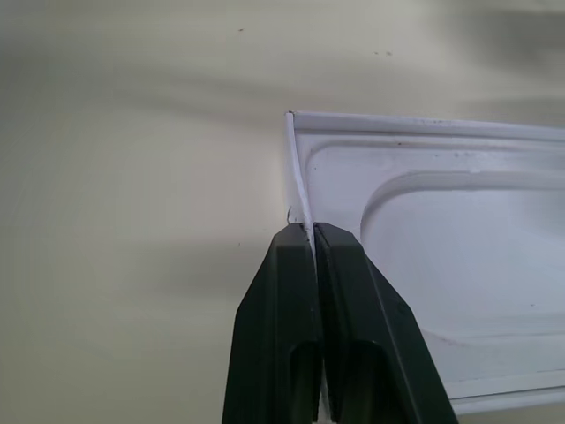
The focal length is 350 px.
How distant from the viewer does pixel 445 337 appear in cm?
9.4

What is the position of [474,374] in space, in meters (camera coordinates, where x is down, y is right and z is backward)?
(0.043, 0.052, -0.091)

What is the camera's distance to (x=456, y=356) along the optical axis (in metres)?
0.09

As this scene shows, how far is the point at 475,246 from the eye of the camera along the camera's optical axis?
0.12 metres

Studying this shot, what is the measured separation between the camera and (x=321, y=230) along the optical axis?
0.08 m

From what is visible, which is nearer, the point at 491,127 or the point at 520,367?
the point at 520,367

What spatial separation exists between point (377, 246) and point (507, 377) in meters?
0.05

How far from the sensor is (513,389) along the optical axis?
0.298ft

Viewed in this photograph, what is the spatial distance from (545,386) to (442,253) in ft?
0.14

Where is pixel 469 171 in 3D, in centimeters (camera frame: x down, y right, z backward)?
(-1.5, 7.0, -12.6)

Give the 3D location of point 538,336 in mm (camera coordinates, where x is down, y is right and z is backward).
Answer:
(37, 76, -100)

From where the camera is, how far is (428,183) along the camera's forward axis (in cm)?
12.2

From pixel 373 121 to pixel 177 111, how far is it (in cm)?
7.6

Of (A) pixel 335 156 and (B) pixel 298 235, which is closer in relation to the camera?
(B) pixel 298 235

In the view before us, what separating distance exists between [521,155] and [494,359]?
8.2 cm

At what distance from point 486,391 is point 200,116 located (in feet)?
0.42

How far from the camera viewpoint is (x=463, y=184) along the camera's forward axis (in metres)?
0.12

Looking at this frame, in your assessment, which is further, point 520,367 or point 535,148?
point 535,148

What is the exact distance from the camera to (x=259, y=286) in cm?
6.9

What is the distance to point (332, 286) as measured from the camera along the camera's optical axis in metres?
0.07

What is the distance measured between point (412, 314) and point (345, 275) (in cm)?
1.4
